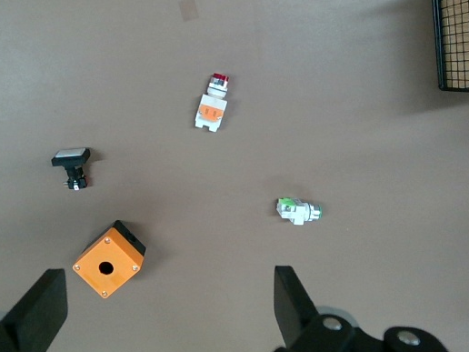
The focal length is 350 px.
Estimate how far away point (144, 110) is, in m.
0.538
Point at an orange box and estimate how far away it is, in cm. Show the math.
Location: (112, 260)
Edge pixels: (88, 283), (135, 238)
Size in the image = √((135 - 88)² + (283 - 238)²) = 65 px
Actual size ≈ 9.4 cm
Distance from the camera = focal length × actual size / size in the image = 350 × 9.4 / 65 = 50.6 cm
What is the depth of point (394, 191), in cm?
55.5
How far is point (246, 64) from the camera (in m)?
0.522
